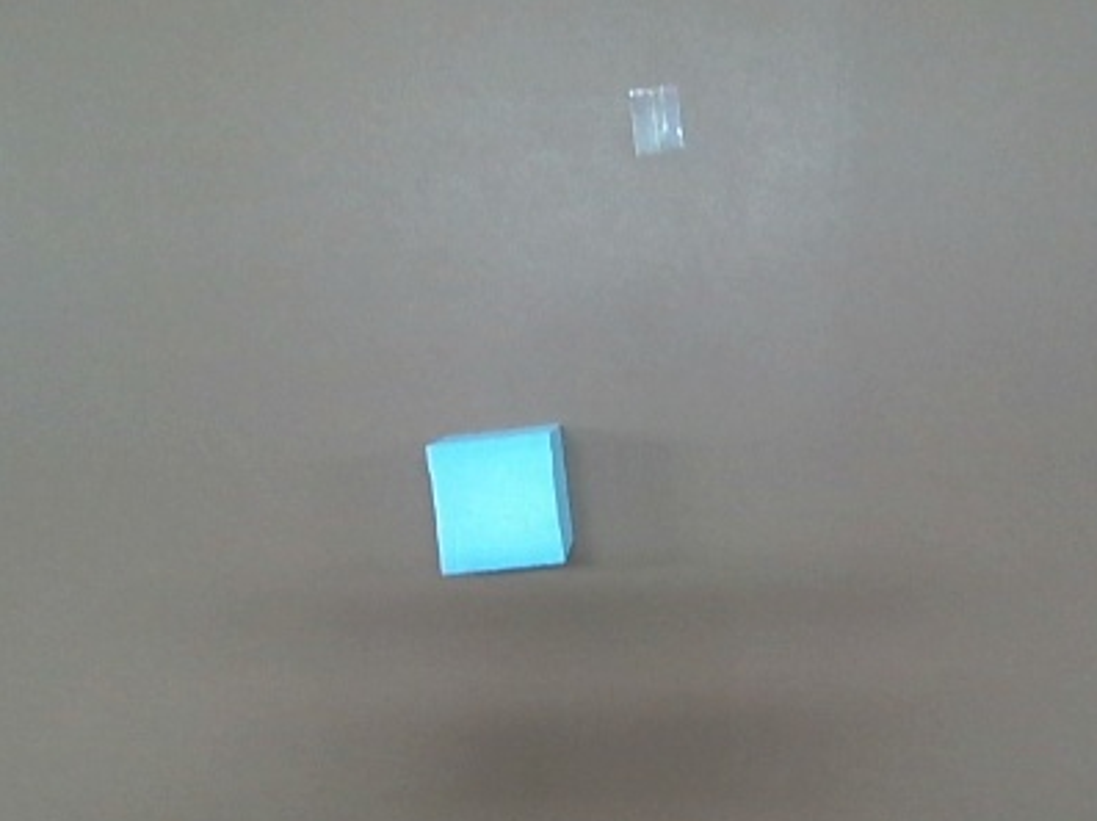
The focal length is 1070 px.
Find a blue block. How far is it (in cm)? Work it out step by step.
Pixel: (498, 498)
Edges: (493, 433), (509, 571)
Apparent span = √((509 − 493)² + (571 − 433)²) = 139 px
True span ≈ 6.4 cm
Depth = focal length × true span ÷ apparent span = 1070 × 6.4 ÷ 139 = 49.3 cm
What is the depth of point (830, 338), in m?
0.534
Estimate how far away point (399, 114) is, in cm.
51.7
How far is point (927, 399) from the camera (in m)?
0.539
